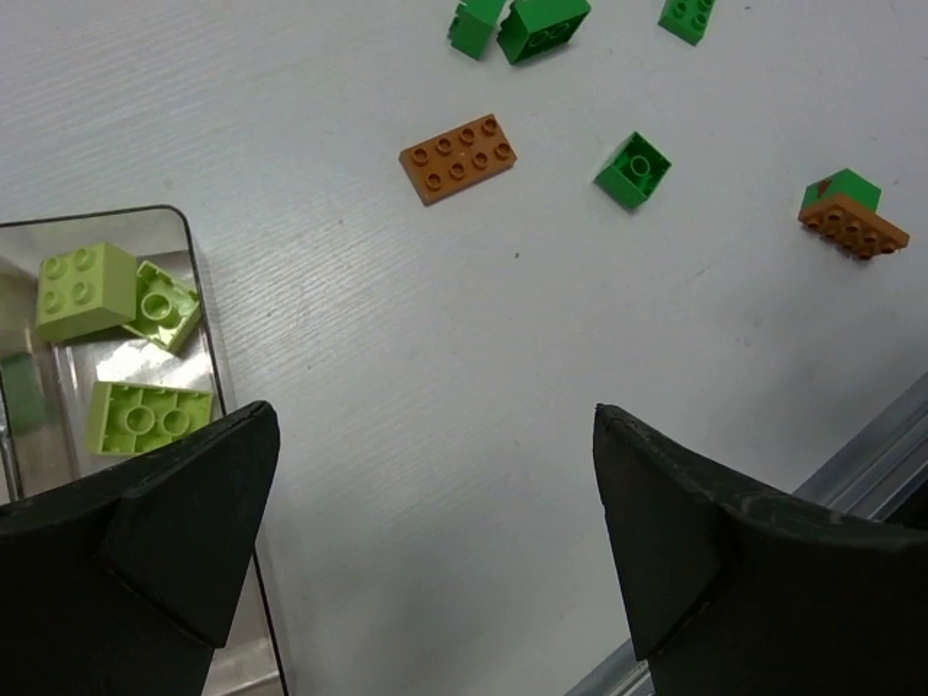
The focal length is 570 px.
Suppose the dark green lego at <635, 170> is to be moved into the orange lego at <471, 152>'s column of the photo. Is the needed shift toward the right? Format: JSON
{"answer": "no"}
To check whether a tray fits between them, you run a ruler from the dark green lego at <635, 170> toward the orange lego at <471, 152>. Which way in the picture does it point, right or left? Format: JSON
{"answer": "left"}
